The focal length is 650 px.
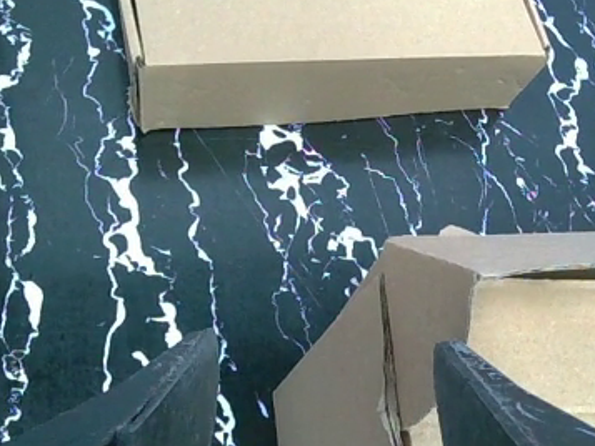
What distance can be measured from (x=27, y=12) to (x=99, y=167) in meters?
0.119

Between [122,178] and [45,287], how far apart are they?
77 mm

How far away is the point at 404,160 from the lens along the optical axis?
1.419 feet

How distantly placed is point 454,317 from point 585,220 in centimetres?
32.9

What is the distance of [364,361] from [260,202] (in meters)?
0.202

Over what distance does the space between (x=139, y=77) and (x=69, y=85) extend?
0.072 meters

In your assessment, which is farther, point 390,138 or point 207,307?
point 390,138

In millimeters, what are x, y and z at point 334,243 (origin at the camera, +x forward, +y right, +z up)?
(395, 23, -13)

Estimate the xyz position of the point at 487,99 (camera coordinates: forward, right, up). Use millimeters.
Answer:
(452, 133, 86)

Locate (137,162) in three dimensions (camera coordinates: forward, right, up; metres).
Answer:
(0.394, -0.094, 0.035)

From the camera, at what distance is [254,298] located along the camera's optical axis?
0.370 meters

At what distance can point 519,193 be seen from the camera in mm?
440

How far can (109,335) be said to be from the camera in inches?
13.61

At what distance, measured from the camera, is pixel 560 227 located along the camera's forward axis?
0.433 metres

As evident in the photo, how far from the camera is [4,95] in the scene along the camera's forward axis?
15.59 inches

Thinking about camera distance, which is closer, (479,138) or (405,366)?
(405,366)

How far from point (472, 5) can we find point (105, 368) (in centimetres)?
31.3

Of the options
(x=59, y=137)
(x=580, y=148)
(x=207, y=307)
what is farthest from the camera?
(x=580, y=148)

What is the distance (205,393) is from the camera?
0.132 m

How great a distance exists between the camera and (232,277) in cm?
37.3

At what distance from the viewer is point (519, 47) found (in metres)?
0.414

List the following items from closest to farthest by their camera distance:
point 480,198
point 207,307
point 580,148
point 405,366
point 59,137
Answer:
point 405,366, point 207,307, point 59,137, point 480,198, point 580,148
